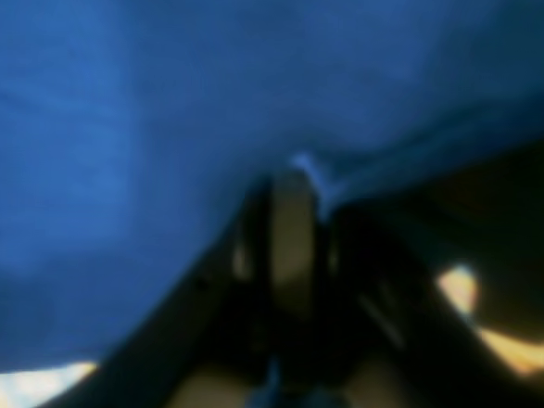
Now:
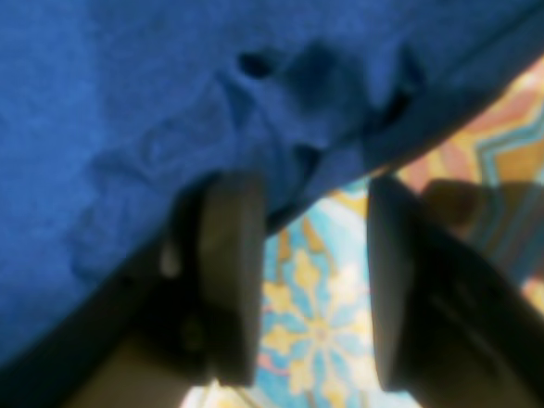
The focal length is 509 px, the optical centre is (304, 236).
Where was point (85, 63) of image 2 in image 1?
[118, 46]
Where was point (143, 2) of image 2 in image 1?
out of view
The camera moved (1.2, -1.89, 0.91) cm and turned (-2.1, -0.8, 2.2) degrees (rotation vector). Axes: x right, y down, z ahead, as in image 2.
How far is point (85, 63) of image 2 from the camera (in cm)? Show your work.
Same point in image 1: (118, 46)
Lens distortion: small
Corrected for the turn = (118, 46) rotated by (2.1, 0.8, -2.2) degrees = (116, 33)
Parallax in x = 116 − 85 = 31 px
Pixels from centre = 116 − 304 = -188 px
Depth = (focal length × move right − pixels from centre × move ahead) ÷ parallax = (509 × 1.2 − (-188) × 0.91) ÷ 31 = (610.8 − (-171.08)) ÷ 31 = 781.88 ÷ 31 = 25.2 cm
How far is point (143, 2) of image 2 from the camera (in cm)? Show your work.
Same point in image 1: out of view, so can't triangulate
Estimated depth ≈ 22.7 cm
